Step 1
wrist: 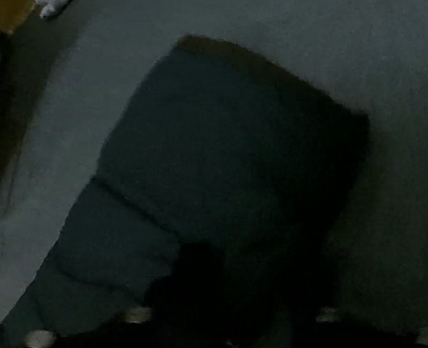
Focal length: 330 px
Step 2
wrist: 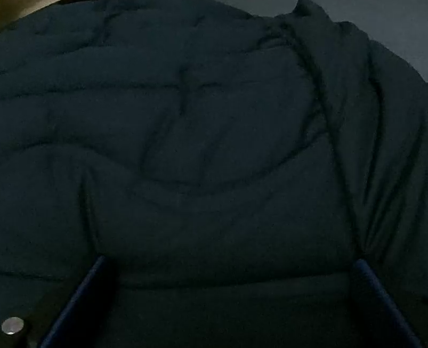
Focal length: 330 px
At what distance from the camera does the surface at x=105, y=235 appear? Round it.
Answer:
12 cm
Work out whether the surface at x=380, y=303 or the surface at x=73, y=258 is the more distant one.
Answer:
the surface at x=73, y=258
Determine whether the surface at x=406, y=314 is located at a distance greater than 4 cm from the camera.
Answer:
yes
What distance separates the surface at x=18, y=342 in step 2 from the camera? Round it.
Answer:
6 cm
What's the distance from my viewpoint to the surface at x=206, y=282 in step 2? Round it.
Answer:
11 cm
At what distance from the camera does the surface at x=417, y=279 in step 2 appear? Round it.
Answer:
10 cm
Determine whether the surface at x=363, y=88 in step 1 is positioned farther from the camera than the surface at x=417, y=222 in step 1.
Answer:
yes
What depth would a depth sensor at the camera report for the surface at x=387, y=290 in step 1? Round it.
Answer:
11 cm
